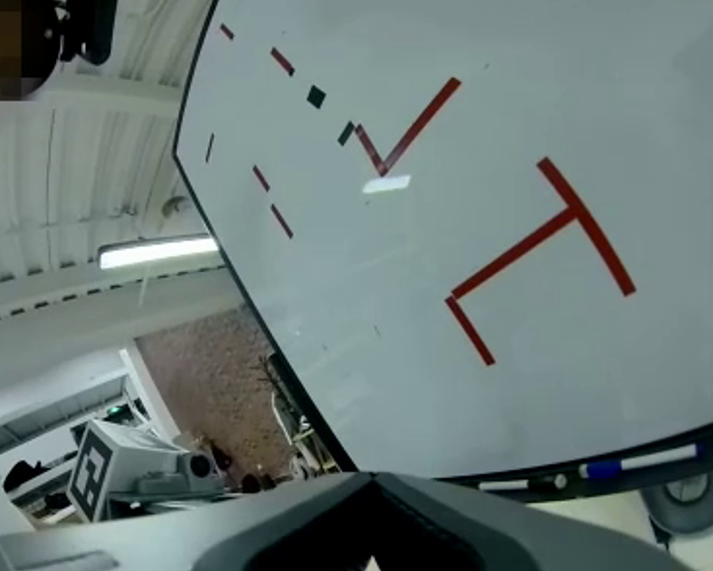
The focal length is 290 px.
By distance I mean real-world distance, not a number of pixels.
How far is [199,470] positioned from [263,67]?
0.496 metres

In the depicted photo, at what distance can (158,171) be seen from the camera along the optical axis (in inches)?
78.52

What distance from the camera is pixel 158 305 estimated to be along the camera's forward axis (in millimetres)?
2893

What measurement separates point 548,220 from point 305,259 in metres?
0.308

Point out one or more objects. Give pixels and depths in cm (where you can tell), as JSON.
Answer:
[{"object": "ribbed ceiling", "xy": [82, 237]}, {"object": "strip light", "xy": [156, 249], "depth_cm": 198.8}]

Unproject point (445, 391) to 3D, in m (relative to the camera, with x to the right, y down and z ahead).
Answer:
(0.102, 0.120, 0.311)

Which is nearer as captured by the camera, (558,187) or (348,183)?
(558,187)

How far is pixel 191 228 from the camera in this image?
8.295ft

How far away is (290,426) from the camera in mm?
3387

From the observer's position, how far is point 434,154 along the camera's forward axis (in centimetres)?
25.6

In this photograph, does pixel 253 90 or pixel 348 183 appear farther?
pixel 253 90

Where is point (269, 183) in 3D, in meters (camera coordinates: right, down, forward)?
(-0.131, -0.155, 0.433)

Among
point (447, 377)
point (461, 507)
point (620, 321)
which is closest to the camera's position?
point (461, 507)

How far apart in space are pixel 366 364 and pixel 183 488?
0.889 feet

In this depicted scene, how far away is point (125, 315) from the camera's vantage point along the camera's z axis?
260.9cm

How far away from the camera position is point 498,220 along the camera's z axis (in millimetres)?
232

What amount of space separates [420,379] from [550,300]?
178 millimetres

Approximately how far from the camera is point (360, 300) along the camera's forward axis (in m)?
0.366
